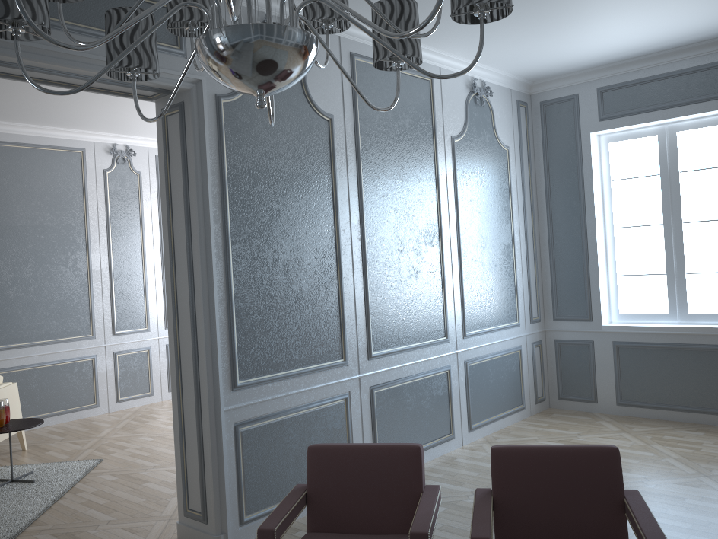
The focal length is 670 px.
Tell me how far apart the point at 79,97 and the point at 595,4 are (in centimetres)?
383

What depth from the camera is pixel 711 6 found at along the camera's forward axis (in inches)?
159

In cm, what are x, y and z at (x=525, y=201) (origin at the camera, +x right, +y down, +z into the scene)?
(137, -56, 553)

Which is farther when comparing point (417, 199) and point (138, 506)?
point (417, 199)

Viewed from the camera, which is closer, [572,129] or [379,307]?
[379,307]

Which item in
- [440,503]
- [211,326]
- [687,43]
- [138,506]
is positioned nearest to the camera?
[440,503]

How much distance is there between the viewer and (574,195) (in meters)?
5.49

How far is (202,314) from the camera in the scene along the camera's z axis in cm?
320

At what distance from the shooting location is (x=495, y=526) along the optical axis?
2.40 metres

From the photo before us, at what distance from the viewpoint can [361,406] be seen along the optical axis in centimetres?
397

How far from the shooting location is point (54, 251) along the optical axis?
6.30 meters

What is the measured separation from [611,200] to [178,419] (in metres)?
3.84

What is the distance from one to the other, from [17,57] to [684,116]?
190 inches

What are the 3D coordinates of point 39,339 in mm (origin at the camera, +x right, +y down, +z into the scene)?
(-2911, 639, 6173)

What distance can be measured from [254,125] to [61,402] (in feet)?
13.5

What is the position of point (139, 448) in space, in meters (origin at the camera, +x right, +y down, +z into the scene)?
(-1.68, 1.37, 5.21)

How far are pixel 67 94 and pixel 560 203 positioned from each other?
4.86 metres

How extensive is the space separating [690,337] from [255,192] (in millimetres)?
3449

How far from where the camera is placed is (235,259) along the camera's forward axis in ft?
10.9

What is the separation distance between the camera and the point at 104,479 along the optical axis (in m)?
4.48

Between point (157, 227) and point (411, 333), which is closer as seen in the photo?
point (411, 333)

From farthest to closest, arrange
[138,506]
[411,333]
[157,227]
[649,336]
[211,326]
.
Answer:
1. [157,227]
2. [649,336]
3. [411,333]
4. [138,506]
5. [211,326]

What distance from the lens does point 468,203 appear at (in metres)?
4.92
